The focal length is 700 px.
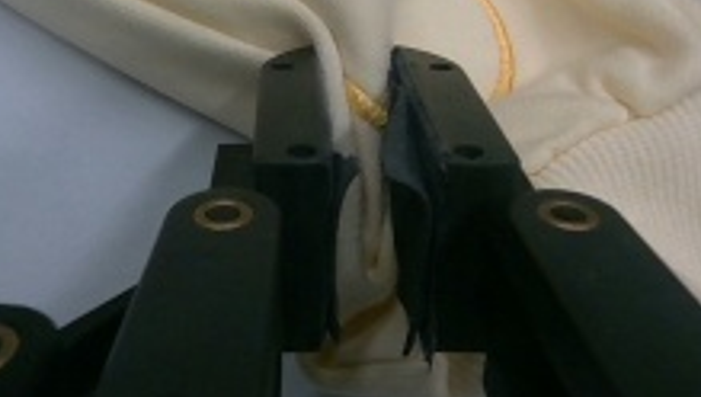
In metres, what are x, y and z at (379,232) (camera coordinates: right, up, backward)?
(0.004, -0.004, -0.095)

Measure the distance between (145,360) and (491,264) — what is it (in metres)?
0.041

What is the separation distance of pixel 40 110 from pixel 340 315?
2.29 inches

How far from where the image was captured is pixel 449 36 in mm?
115

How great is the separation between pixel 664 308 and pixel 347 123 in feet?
0.157

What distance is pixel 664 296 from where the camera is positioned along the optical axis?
2.60 inches

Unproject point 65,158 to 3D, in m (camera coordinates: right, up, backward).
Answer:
(-0.045, 0.006, -0.106)

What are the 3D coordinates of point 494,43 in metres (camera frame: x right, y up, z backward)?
(0.024, 0.026, -0.116)

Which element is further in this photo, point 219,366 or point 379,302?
point 379,302

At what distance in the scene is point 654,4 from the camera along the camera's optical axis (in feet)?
0.359

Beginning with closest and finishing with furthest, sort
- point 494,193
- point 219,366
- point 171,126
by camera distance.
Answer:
point 219,366 → point 494,193 → point 171,126

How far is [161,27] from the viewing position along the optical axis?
0.333 ft

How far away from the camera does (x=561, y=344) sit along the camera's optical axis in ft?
0.212

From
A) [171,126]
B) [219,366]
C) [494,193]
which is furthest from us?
[171,126]

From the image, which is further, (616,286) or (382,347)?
(382,347)

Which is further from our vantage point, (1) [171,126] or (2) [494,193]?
(1) [171,126]

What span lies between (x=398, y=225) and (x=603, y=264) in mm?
28

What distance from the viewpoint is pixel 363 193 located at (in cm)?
9.6

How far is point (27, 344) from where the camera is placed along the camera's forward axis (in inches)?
2.38

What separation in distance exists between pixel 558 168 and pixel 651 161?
0.014m

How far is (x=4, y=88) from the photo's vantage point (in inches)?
4.24

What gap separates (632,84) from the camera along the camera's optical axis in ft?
0.353
